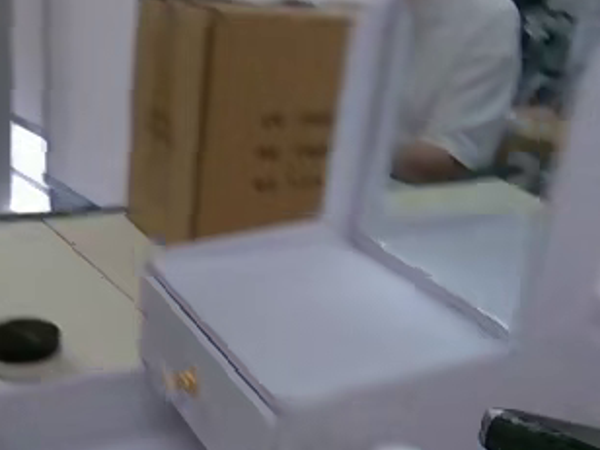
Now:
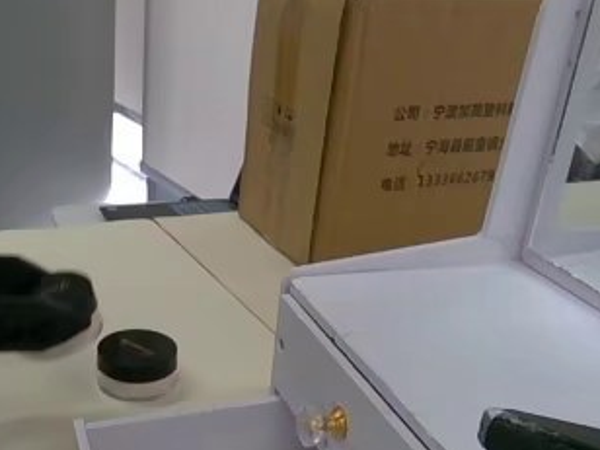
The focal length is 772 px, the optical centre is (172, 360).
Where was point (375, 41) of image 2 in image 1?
[239, 54]
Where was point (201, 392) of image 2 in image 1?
[81, 370]
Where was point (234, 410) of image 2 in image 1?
[106, 379]
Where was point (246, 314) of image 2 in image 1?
[129, 305]
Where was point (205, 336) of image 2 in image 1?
[86, 321]
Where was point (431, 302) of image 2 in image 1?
[272, 277]
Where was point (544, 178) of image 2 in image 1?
[368, 173]
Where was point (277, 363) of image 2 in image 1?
[143, 336]
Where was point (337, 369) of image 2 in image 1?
[188, 332]
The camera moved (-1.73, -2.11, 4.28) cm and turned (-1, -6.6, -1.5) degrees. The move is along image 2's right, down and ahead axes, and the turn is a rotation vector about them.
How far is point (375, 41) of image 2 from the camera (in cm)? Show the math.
Match in image 1: (239, 54)
Lens distortion: small
With the camera's turn undone = (239, 54) rotated by (1, 6.6, 1.5) degrees = (339, 36)
Parallax in x = 339 - 375 = -36 px
Pixels from centre = 339 - 172 = 167 px
Depth = (focal length × move right - pixels from centre × move ahead) / parallax = (772 × (-1.73) - 167 × 4.28) / (-36) = (-1335.56 - 714.76) / (-36) = -2050.32 / (-36) = 57.0 cm
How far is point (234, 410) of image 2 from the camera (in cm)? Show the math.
Match in image 1: (106, 379)
Lens distortion: small
With the camera's turn undone = (106, 379) rotated by (1, 6.6, 1.5) degrees = (195, 365)
Parallax in y = 365 - 410 = -45 px
Pixels from centre = 365 - 360 = 5 px
Depth = (focal length × move down - pixels from centre × move ahead) / parallax = (772 × (-2.11) - 5 × 4.28) / (-45) = (-1628.92 - 21.4) / (-45) = -1650.32 / (-45) = 36.7 cm
